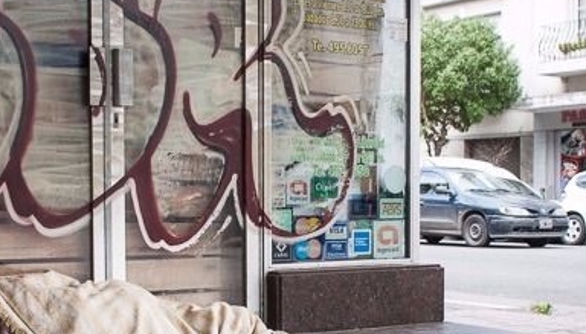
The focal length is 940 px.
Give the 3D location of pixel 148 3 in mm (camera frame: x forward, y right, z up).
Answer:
(5595, -858, 972)

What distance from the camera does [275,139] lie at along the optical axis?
239 inches

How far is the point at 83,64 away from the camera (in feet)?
17.5

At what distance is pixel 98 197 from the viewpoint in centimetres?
534

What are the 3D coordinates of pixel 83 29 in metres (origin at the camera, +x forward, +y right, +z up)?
(5.33, -1.19, 0.78)

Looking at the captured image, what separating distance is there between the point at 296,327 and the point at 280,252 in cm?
49

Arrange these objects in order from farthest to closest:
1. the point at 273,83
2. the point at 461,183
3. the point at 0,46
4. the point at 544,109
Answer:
the point at 544,109, the point at 461,183, the point at 273,83, the point at 0,46

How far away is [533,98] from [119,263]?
2222cm

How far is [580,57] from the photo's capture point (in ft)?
81.0

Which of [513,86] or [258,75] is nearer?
[258,75]

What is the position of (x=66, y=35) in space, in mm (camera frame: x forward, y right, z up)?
(5293, -1276, 739)

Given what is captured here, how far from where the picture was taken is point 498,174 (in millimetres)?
19235

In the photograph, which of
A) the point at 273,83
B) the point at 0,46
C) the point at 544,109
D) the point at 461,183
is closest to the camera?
the point at 0,46

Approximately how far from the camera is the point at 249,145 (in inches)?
232

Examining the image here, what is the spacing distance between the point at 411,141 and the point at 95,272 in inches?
97.5

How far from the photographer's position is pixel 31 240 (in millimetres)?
5190

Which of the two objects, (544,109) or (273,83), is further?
(544,109)

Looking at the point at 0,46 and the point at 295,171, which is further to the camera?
the point at 295,171

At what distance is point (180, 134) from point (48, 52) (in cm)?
94

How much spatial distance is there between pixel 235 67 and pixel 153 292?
4.84ft

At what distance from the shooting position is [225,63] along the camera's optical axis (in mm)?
5873

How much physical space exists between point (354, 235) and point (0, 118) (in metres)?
2.48

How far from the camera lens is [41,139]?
17.2 feet
